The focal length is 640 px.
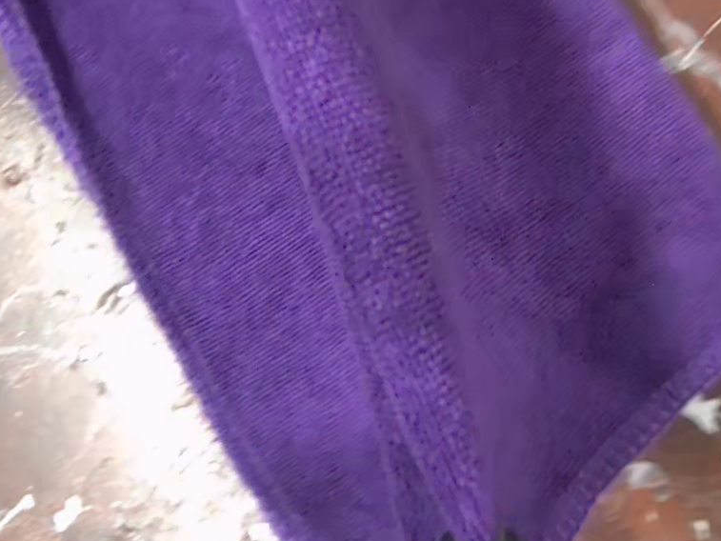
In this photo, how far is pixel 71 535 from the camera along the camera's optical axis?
20.1 cm

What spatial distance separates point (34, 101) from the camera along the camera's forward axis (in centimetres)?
19.5

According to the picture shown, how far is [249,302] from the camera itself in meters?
0.185

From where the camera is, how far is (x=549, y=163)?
0.172 metres

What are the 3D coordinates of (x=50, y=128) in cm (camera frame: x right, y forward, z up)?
(-8.4, 19.4, 3.9)

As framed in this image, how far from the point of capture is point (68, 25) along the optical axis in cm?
19.3

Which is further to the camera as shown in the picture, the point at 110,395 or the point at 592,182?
the point at 110,395

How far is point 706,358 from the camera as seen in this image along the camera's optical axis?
0.165 meters

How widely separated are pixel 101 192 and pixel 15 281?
35 mm

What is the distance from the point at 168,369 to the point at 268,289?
36 mm

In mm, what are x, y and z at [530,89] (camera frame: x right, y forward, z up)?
(48, 173, 48)

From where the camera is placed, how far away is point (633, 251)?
0.169 m

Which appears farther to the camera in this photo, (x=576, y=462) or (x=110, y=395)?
(x=110, y=395)

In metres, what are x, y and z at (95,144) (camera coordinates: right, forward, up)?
(-0.071, 0.192, 0.034)

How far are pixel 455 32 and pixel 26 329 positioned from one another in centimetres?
14.3

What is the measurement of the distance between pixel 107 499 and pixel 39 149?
9.4cm

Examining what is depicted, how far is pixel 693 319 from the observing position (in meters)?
0.166

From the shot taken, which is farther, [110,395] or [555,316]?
[110,395]

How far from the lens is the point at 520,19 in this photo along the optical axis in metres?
0.173

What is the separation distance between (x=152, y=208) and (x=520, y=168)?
4.01 inches

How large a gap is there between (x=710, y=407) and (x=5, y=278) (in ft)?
0.657
